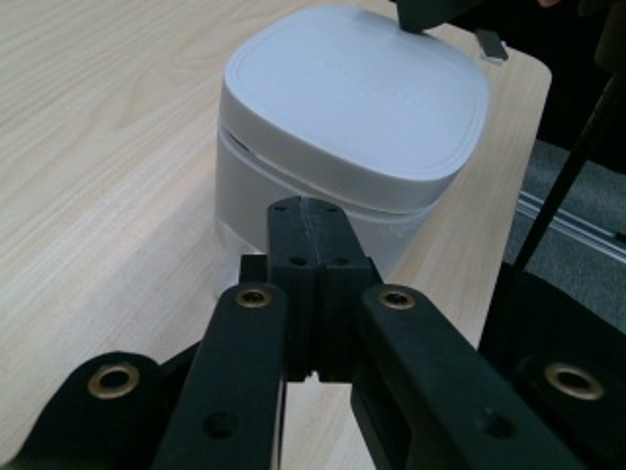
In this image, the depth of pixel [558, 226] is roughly 1252mm.
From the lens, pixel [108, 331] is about 184mm away.
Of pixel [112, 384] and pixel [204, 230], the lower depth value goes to pixel [112, 384].
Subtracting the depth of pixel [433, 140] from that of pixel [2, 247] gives 69mm.
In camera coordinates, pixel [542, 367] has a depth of 64mm.
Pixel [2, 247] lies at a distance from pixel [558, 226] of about 1348mm.
